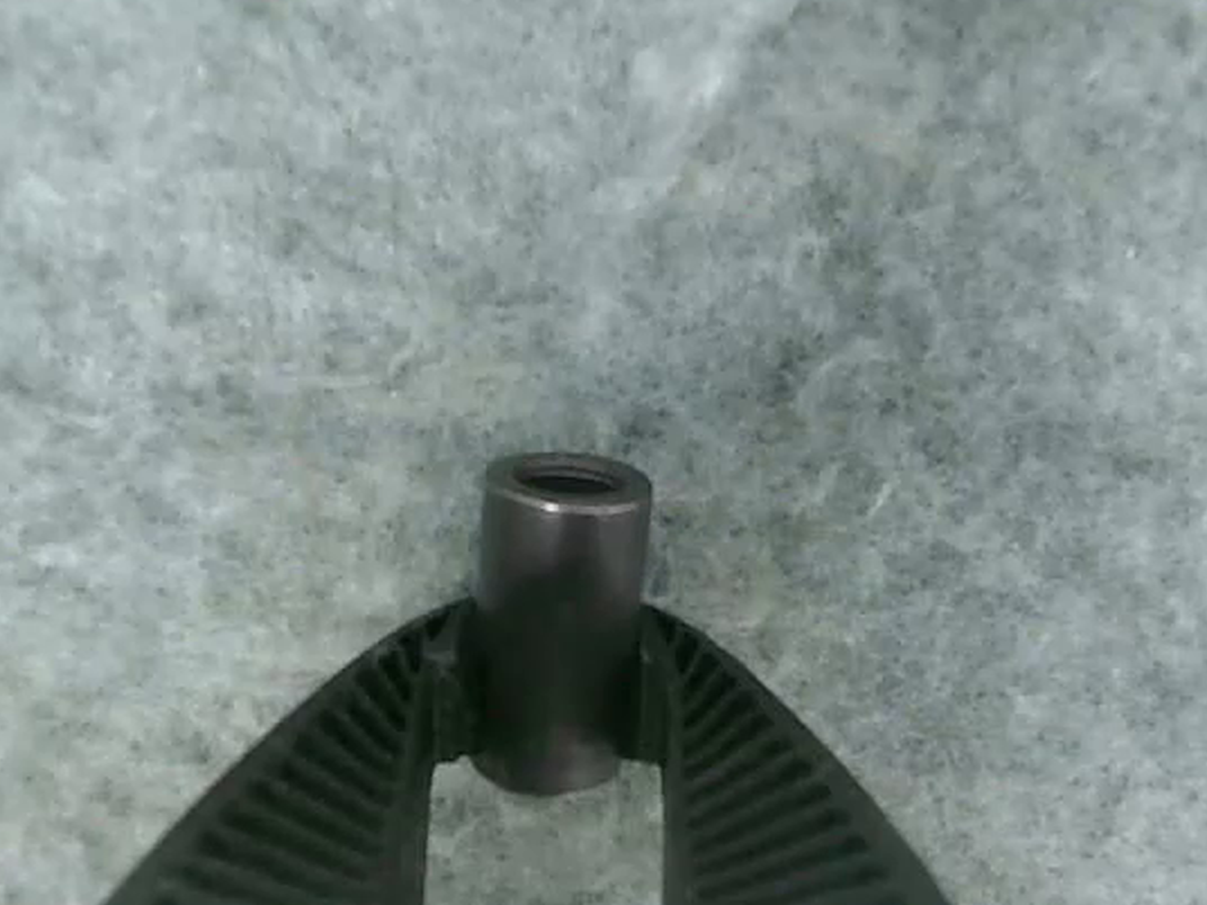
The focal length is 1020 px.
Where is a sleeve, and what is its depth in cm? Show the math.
Location: (561, 584)
Edges: (474, 618), (638, 630)
Apparent span = sqrt((638 - 474)**2 + (630 - 618)**2) = 164 px
Actual span ~ 1.9 cm
Depth = focal length * actual span / apparent span = 1020 * 1.9 / 164 = 11.8 cm
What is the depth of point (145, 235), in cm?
12.2
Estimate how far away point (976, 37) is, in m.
0.13
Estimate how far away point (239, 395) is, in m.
0.13
